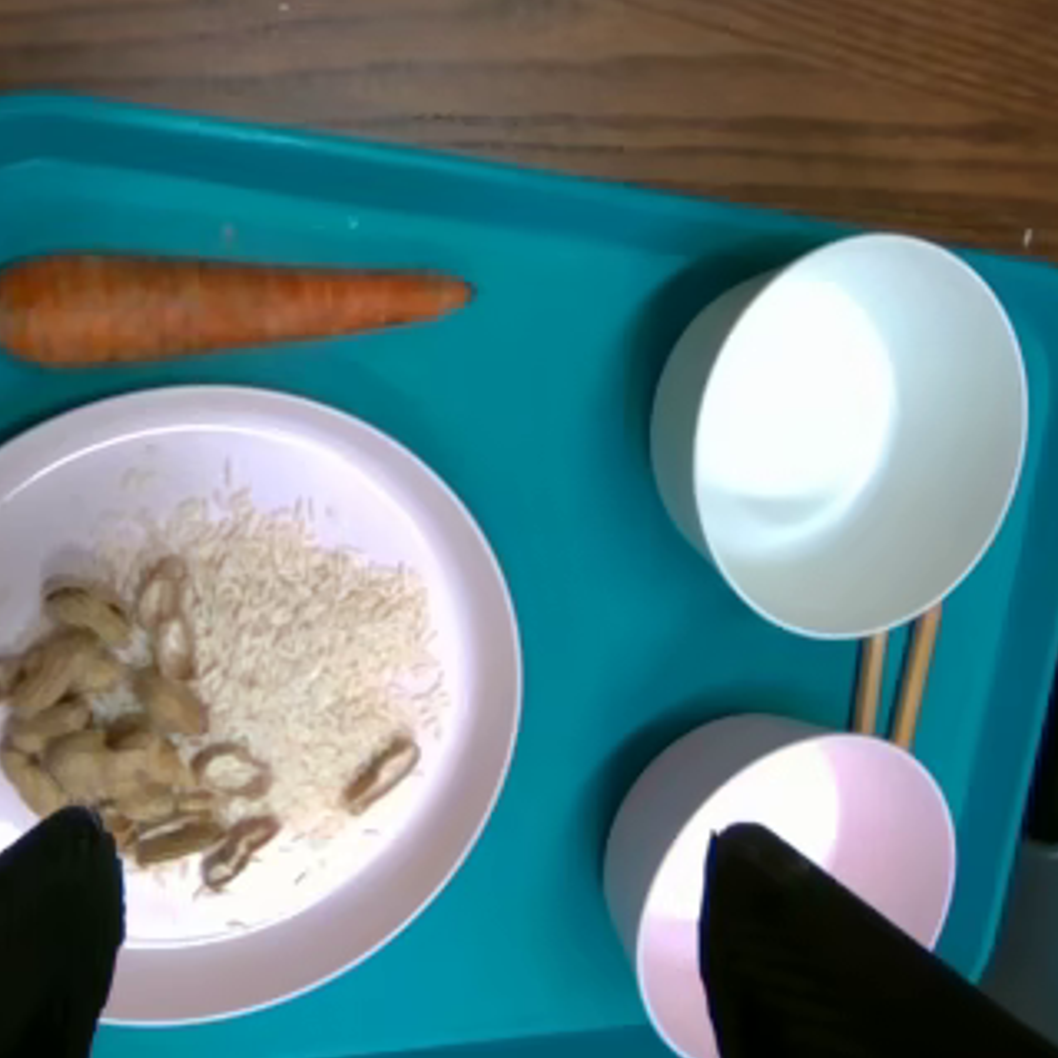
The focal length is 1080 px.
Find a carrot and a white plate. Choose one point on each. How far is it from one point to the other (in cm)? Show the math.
Carrot: pixel (74, 310), depth ≈ 26.0 cm
White plate: pixel (140, 452), depth ≈ 29.0 cm
Difference across the image ≈ 3.5 cm
Depth difference = 29.0 − 26.0 = 3.0 cm
Total distance = √(difference across the image² + depth difference²) = √(3.5² + 3.0²) = 4.6 cm
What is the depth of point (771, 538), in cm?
35.8
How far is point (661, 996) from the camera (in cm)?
34.1
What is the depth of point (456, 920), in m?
0.36
